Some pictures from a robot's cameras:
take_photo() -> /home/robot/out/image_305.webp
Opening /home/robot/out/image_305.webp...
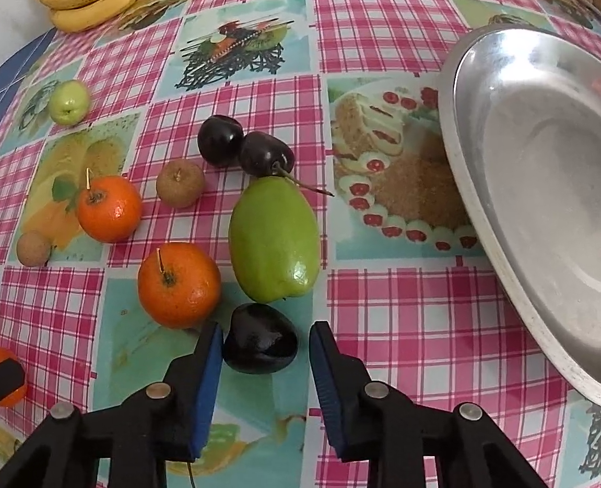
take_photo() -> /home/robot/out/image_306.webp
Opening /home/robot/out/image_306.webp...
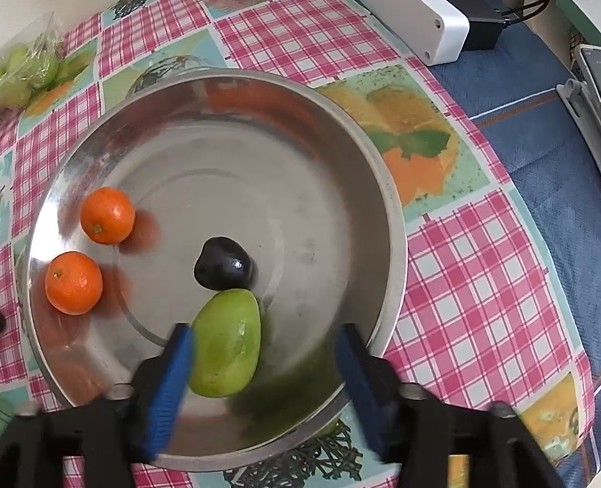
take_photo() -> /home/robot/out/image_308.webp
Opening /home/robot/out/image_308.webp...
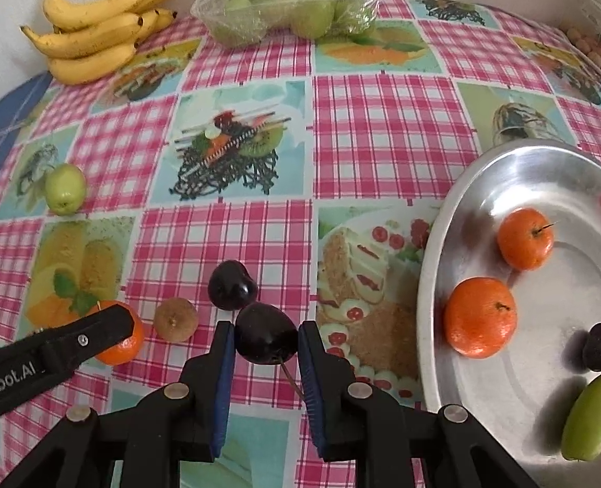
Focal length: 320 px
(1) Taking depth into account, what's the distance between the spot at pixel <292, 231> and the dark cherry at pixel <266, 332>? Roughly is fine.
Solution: 90 mm.
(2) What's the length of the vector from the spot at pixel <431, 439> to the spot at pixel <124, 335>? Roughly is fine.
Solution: 143 mm.
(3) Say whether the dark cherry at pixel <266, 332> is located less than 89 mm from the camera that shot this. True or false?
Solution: False.
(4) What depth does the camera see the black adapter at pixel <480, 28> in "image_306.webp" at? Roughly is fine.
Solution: 192 mm.
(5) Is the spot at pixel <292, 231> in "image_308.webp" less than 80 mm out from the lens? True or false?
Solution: False.
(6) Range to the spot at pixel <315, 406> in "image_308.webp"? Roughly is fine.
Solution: 76 mm.
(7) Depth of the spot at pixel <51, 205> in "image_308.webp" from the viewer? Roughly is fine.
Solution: 201 mm.
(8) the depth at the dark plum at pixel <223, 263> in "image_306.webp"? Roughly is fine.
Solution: 158 mm.
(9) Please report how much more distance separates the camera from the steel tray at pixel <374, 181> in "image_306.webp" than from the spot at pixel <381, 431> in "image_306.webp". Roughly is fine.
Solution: 86 mm.
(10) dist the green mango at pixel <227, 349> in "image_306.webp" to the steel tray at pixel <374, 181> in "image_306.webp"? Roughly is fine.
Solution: 106 mm.
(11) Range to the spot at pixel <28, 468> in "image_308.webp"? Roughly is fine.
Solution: 34 mm.
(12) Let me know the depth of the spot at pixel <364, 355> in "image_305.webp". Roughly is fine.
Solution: 127 mm.
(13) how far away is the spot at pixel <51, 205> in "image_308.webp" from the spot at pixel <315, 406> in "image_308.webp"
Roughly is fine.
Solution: 251 mm.
